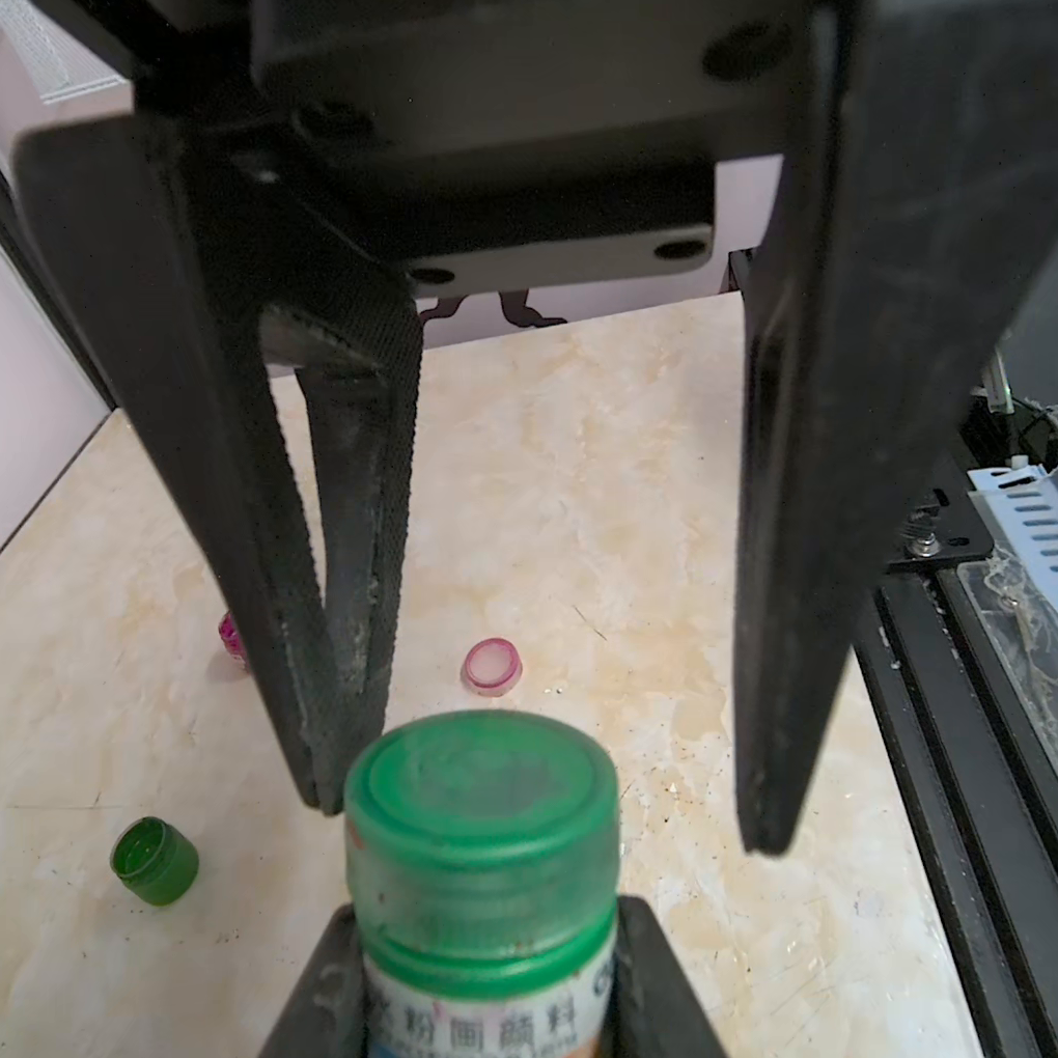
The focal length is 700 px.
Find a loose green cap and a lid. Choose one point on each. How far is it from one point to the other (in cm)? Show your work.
Loose green cap: at (154, 860), depth ≈ 35.4 cm
Lid: at (482, 789), depth ≈ 8.3 cm
Gap in the image plane ≈ 20.6 cm
Depth gap = 35.4 − 8.3 = 27.1 cm
Straight-line distance = √(gap in the image plane² + depth gap²) = √(20.6² + 27.1²) = 34.0 cm
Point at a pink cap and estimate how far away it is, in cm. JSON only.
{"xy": [491, 668], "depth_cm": 42.1}
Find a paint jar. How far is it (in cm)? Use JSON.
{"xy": [482, 1043], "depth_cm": 7.7}
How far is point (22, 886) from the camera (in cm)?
40.2
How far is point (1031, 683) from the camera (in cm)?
33.6
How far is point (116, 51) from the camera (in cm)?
8.0
